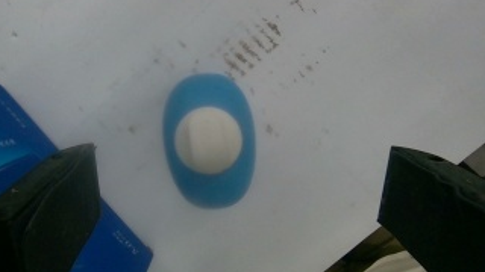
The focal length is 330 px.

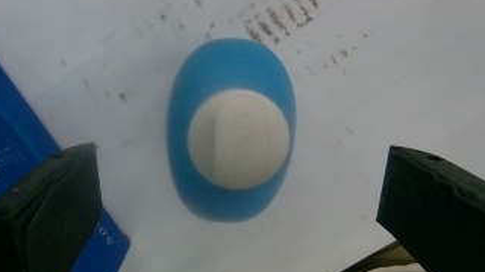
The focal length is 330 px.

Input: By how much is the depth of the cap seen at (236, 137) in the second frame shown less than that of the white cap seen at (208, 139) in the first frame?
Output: 5.5 centimetres
